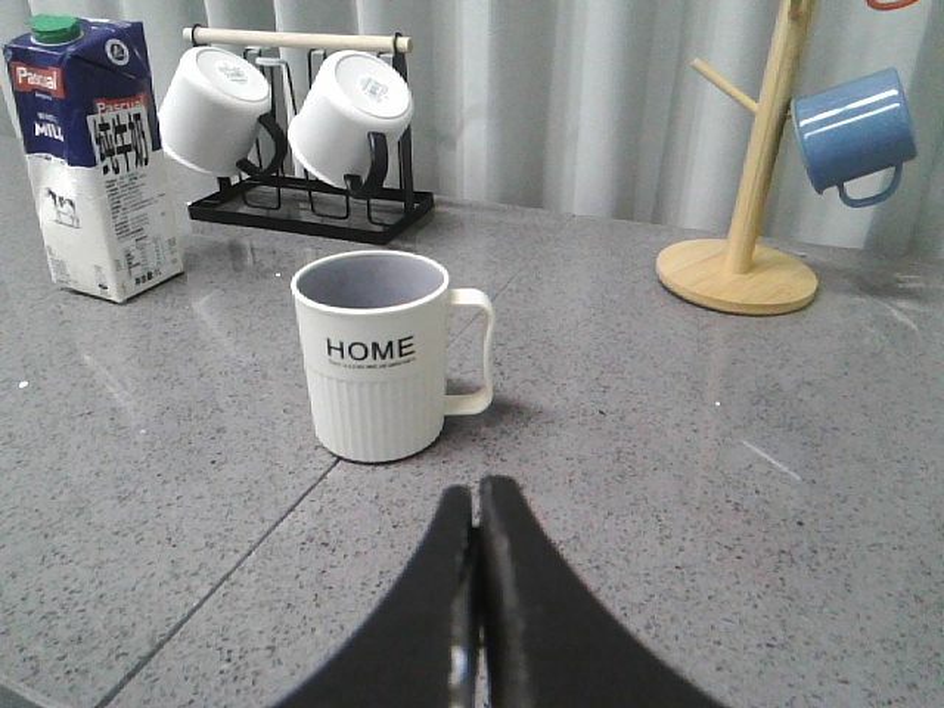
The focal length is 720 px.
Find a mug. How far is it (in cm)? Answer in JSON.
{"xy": [372, 401], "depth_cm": 37.5}
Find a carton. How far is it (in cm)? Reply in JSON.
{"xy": [80, 73], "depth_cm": 49.3}
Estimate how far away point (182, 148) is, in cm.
67.8
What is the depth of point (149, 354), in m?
0.501
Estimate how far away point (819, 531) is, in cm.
35.8
